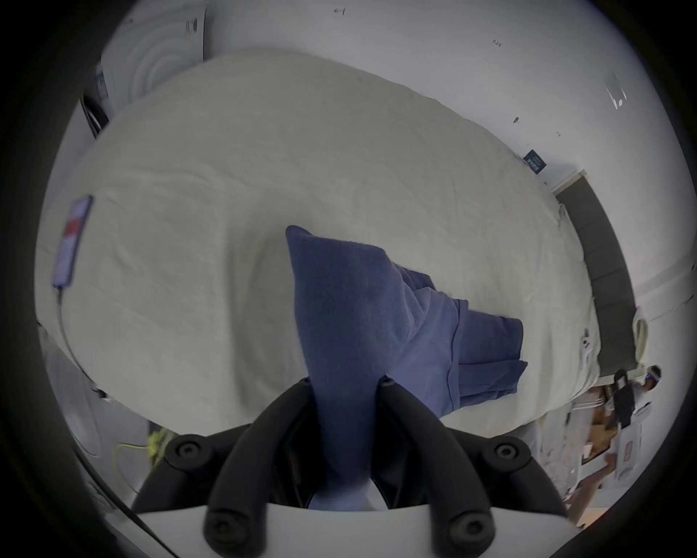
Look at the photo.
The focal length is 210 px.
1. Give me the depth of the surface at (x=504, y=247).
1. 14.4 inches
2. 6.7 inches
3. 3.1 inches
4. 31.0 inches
1.
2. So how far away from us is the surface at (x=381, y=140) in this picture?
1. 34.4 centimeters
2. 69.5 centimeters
1.
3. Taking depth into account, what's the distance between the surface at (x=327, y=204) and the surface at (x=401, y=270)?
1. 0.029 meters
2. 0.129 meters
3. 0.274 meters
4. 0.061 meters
2.
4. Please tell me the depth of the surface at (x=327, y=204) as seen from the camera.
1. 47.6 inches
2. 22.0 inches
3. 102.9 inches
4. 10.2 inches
4.
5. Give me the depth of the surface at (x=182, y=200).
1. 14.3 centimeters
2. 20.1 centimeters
2.
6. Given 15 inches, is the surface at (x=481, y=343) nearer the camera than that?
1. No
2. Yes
2.
